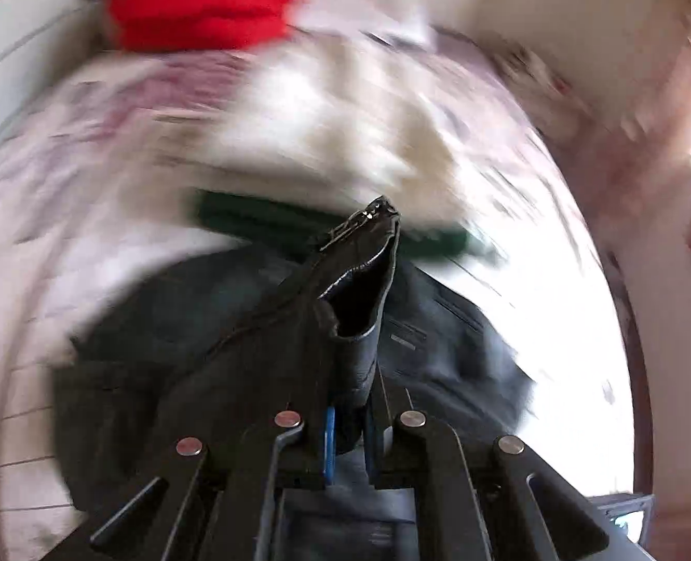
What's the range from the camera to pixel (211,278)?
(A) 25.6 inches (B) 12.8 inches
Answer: (B) 12.8 inches
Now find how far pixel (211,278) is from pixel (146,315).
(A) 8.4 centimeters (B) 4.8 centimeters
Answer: (A) 8.4 centimeters
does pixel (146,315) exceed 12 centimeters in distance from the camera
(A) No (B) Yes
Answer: (B) Yes
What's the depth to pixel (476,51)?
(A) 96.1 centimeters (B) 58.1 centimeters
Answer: (A) 96.1 centimeters
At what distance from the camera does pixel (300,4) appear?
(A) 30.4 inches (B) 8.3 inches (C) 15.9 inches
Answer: (A) 30.4 inches
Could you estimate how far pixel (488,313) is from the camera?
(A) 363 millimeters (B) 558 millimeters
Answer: (A) 363 millimeters
